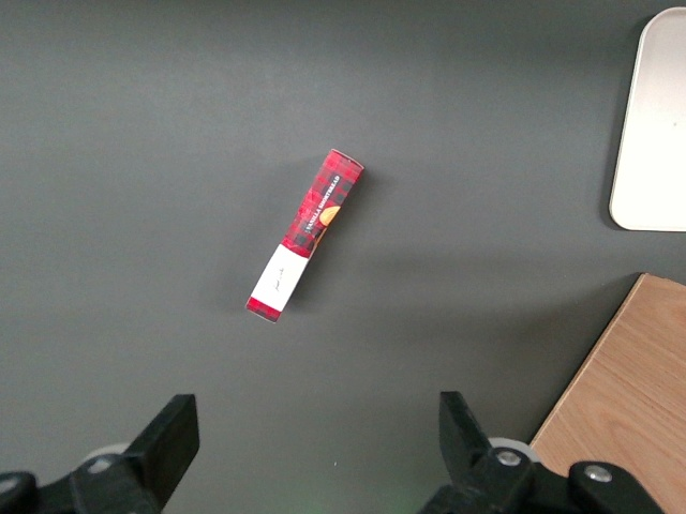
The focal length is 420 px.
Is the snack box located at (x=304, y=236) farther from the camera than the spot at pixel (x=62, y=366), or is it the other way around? The spot at pixel (x=62, y=366)
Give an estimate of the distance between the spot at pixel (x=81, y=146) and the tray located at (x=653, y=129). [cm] 72.2 cm
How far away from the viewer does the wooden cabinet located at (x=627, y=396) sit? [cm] 51.2 cm
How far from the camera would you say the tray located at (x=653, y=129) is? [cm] 52.2 cm
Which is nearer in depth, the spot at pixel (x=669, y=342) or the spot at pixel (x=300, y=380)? The spot at pixel (x=669, y=342)
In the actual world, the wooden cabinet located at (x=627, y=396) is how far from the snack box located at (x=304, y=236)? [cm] 44.4 cm
